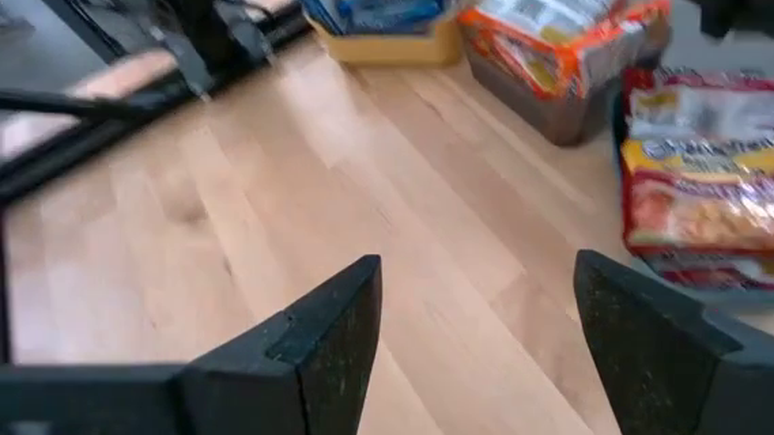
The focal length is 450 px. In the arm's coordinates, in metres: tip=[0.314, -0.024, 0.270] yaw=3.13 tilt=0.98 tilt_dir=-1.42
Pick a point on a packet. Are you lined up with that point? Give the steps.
Packet: pixel (721, 196)
Where the gripper would land, going straight down: (535, 434)
Gap right in the picture ≈ 0.158 m
Gap up in the picture ≈ 0.145 m
Picture right, in the arm's axes = (cos(yaw), sin(yaw)) = (cos(3.13), sin(3.13)) = (-1.000, 0.012)
Picture up, in the arm's axes = (-sin(yaw), cos(yaw)) = (-0.012, -1.000)
Move = gap right × picture right + gap up × picture up = 0.158 × (-1.000, 0.012) + 0.145 × (-0.012, -1.000) = (-0.160, -0.143) m
New position = tip + move = (0.314, -0.024) + (-0.160, -0.143) = (0.154, -0.167) m
Distance to move = √((-0.160)² + (-0.143)²) = 0.215 m
Lined up (within 0.02 m)? 0.215 ≥ 0.02, so no
